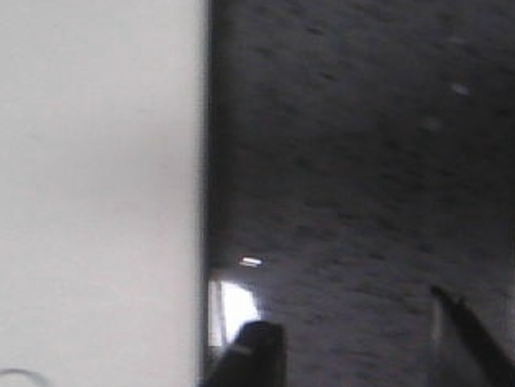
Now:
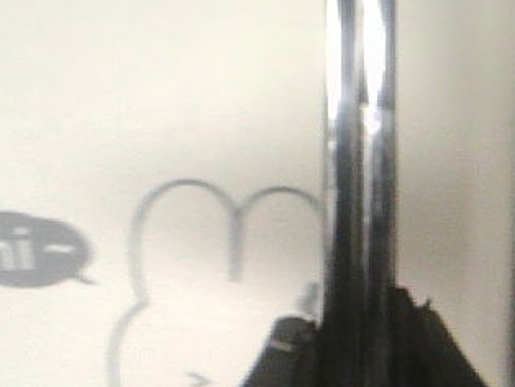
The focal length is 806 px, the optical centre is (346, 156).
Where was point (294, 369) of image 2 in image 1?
on the gripper
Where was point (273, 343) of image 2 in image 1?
on the gripper
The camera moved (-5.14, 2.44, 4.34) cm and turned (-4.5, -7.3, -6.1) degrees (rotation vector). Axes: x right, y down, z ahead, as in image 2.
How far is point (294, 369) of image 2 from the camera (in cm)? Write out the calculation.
In image 1: it moves with the camera, so can't triangulate
Estimated depth ≈ 9.6 cm
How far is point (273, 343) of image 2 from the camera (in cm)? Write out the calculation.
In image 1: it moves with the camera, so can't triangulate
Estimated depth ≈ 10.3 cm
